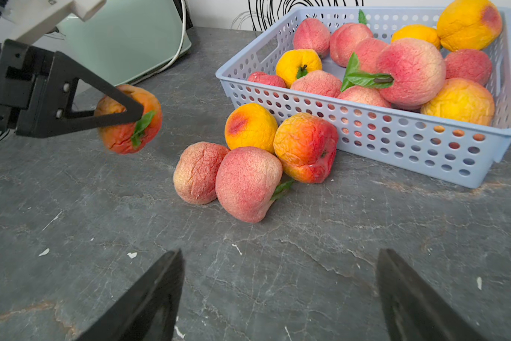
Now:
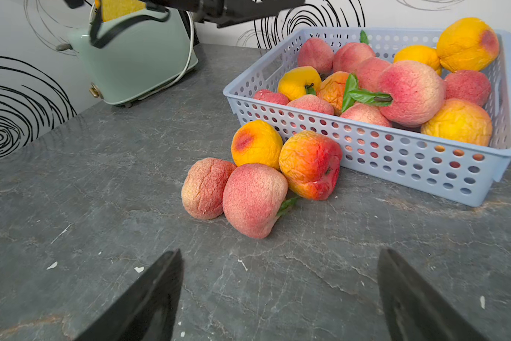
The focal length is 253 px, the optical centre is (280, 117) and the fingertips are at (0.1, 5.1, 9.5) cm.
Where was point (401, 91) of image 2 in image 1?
[403, 69]
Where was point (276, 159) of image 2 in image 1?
[271, 143]
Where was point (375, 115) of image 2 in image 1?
[374, 97]
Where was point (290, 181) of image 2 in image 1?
[285, 164]
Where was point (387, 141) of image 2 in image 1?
[385, 122]
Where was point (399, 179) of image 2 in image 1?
[396, 161]
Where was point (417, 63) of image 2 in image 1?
[418, 40]
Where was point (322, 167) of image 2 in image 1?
[317, 150]
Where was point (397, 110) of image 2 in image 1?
[399, 91]
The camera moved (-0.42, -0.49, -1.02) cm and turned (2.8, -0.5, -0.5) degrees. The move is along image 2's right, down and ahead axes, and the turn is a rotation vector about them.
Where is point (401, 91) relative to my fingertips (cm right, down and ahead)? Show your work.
In image 1: (403, 69)
Lens distortion: small
With the camera's turn undone = (403, 69) rotated by (-2.8, 0.5, 0.5) degrees = (405, 83)
Parallax in y = 83 - 91 = -8 px, too small to triangulate
Depth by eye: about 26.2 cm
Right of the camera: about 12.7 cm
Down from the camera: about -2.5 cm
Offset = (right, down, depth) - fingertips = (12.7, -2.5, 26.2) - (0.1, 5.1, 9.5) = (12.6, -7.6, 16.7) cm
Between the fingers? no
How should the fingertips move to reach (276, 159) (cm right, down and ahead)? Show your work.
In image 1: (271, 143)
Lens distortion: small
With the camera's turn undone = (271, 143) rotated by (-2.8, 0.5, 0.5) degrees = (273, 155)
Parallax in y = 155 - 159 = -4 px, too small to triangulate
Depth by eye: about 31.1 cm
Right of the camera: about -0.4 cm
Down from the camera: about 4.9 cm
Offset = (right, down, depth) - fingertips = (-0.4, 4.9, 31.1) - (0.1, 5.1, 9.5) = (-0.5, -0.2, 21.6) cm
Between the fingers? no
